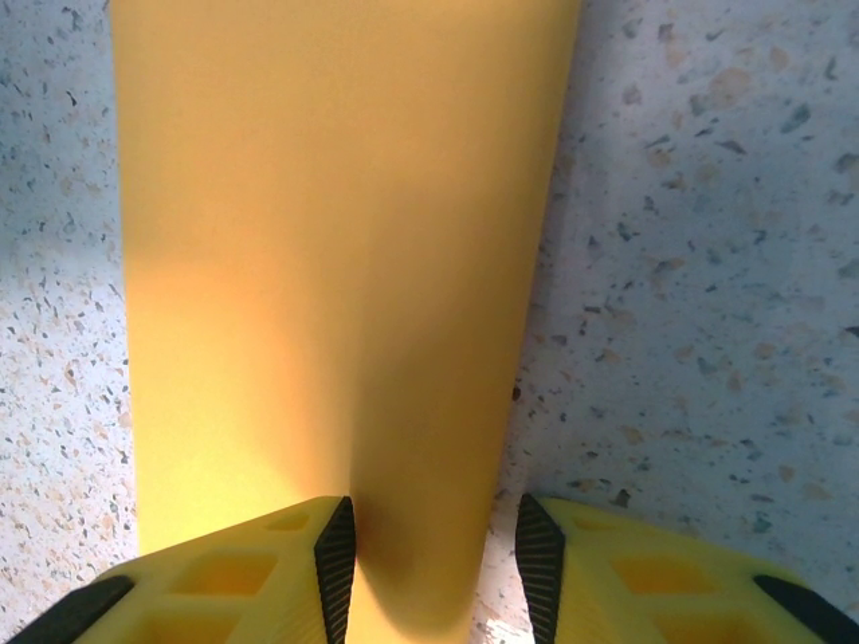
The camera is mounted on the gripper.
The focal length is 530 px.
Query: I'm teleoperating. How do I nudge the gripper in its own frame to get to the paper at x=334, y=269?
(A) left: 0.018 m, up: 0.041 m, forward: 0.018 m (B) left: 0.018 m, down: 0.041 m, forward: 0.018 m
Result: A
